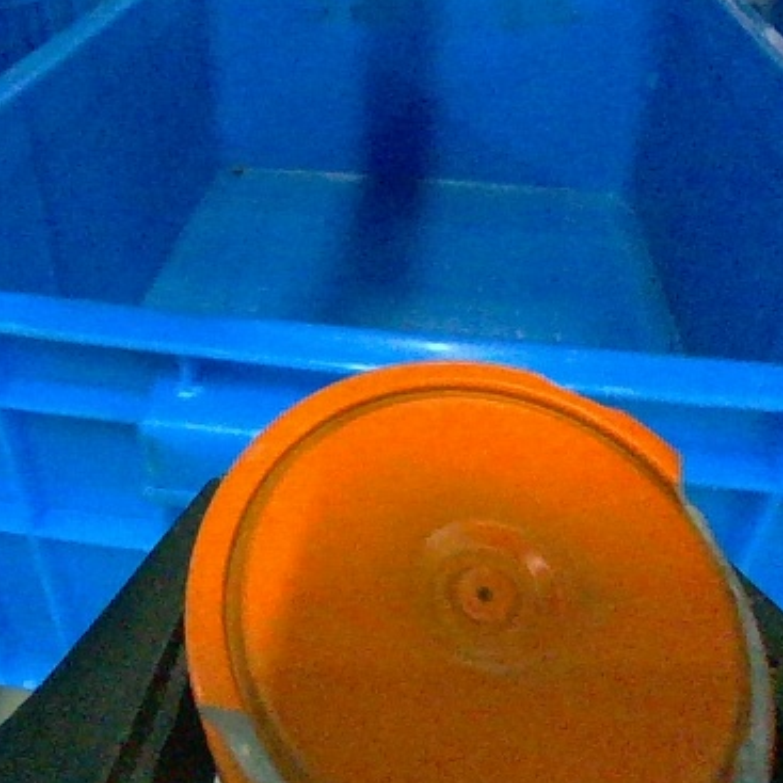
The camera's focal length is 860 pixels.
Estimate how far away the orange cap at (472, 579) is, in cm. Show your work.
Physical size ≈ 4.2 cm
Edge pixels: (190, 579), (726, 579)
Size in pixels = 726 - 190 = 536 px
Depth = focal length × physical size / size in pixels = 860 × 4.2 / 536 = 6.7 cm
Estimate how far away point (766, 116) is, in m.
0.373
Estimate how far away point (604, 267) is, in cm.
53.5
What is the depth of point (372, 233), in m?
0.570
